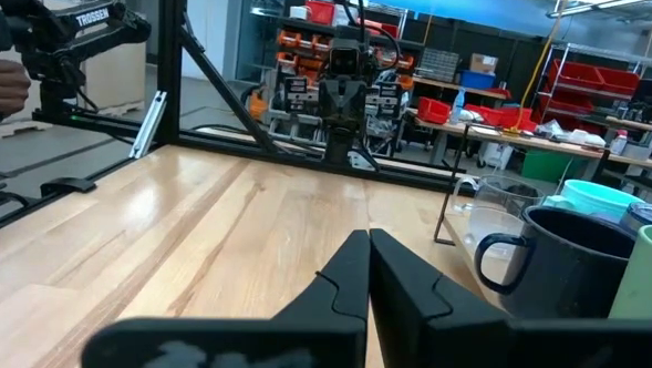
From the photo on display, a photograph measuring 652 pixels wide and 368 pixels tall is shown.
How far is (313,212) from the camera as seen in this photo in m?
0.564

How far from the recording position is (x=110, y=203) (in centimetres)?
47.8

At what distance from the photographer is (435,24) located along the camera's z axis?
387.1 centimetres

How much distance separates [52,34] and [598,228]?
906 millimetres

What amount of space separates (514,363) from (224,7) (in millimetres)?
5531

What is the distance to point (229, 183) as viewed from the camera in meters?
0.613

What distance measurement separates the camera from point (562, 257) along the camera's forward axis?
27.6cm

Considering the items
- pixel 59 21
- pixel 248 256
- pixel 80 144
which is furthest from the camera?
pixel 80 144

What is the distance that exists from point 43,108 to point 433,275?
2.996ft

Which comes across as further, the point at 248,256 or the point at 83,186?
the point at 83,186

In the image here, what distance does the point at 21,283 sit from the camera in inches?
12.57

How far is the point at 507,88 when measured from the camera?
12.575ft

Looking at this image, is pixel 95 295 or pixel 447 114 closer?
pixel 95 295

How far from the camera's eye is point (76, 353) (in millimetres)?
263

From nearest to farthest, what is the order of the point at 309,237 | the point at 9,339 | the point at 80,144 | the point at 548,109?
the point at 9,339, the point at 309,237, the point at 80,144, the point at 548,109

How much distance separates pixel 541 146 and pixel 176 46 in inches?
92.03

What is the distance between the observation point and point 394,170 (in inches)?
31.25

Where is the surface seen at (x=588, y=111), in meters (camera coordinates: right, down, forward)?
(2.977, -0.823, 3.966)

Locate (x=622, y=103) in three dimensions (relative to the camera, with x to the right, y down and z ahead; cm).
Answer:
(318.4, -86.1, 374.1)

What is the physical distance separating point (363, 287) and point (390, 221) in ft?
1.717

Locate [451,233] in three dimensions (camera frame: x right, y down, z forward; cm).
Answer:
(17.0, 6.7, 48.2)

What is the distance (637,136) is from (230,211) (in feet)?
14.551
